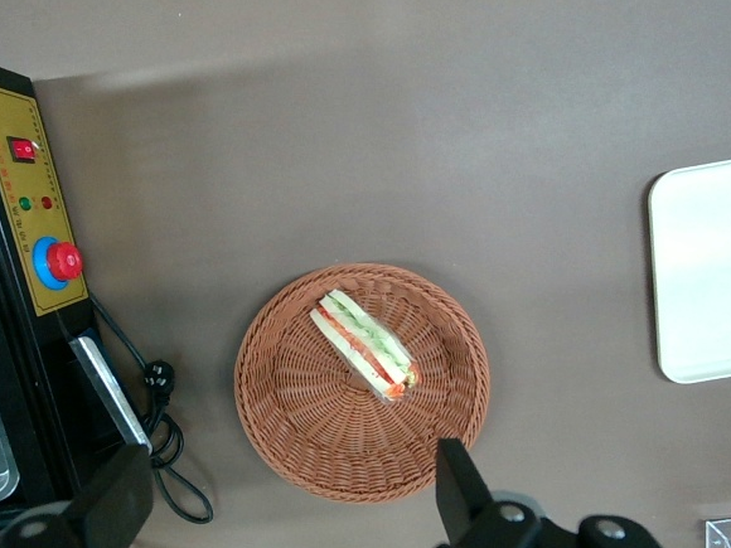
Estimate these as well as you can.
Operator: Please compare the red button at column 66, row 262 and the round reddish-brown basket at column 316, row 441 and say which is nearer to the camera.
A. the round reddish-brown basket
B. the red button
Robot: B.
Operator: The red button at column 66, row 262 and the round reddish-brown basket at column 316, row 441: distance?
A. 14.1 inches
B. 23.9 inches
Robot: A.
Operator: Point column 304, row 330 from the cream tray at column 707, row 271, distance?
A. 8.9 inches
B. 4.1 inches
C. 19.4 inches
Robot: C.
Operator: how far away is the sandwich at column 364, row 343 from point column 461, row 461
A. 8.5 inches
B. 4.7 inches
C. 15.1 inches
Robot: C.
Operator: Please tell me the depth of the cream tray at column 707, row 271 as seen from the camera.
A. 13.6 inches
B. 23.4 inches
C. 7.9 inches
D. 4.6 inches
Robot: B.
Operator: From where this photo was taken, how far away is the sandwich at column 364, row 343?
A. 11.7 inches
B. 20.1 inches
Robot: B.
